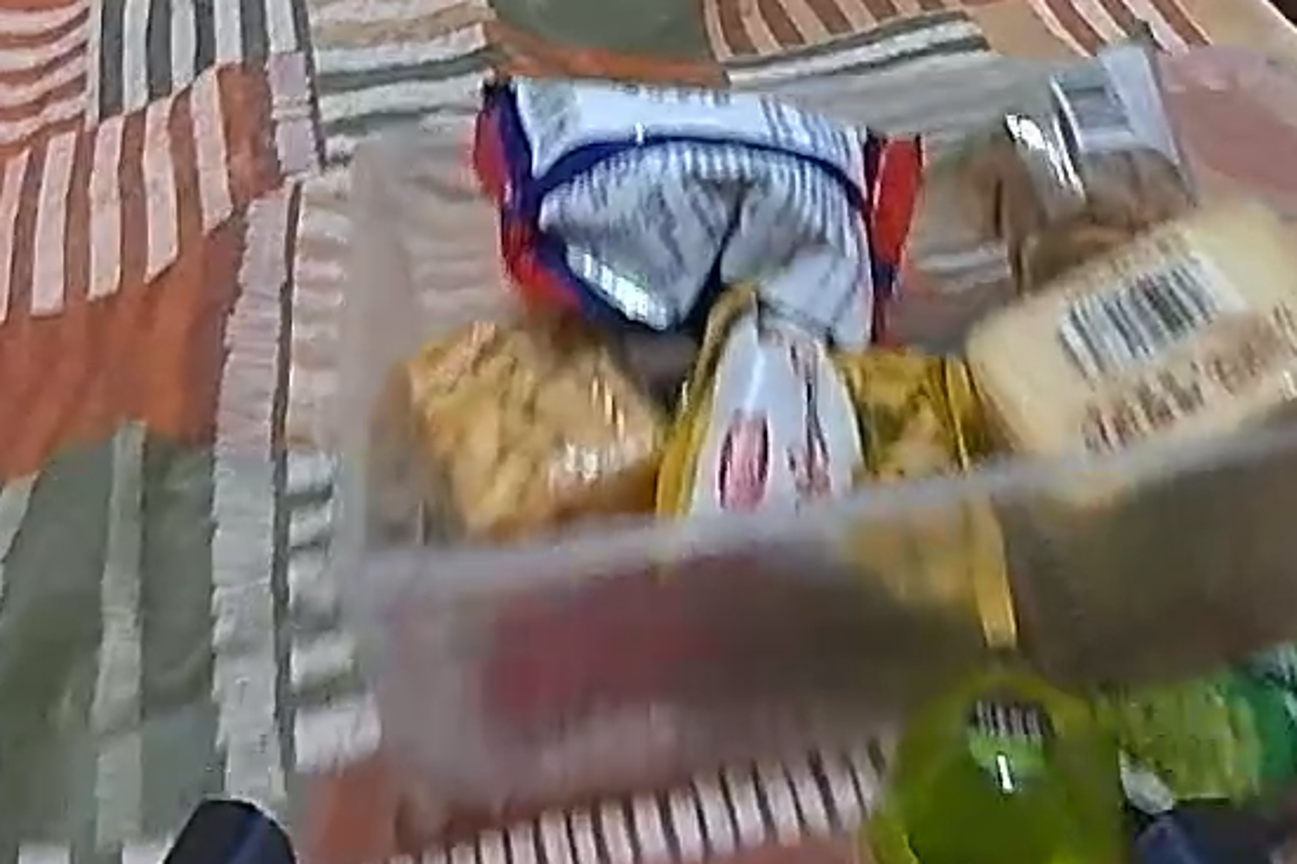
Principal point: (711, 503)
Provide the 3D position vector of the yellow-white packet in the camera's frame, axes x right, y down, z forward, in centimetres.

(1.0, -0.4, 26.9)

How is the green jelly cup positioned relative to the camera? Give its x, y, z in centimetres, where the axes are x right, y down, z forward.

(4.9, 6.5, 24.5)

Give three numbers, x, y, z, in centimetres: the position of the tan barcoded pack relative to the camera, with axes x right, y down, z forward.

(8.7, -2.2, 27.7)

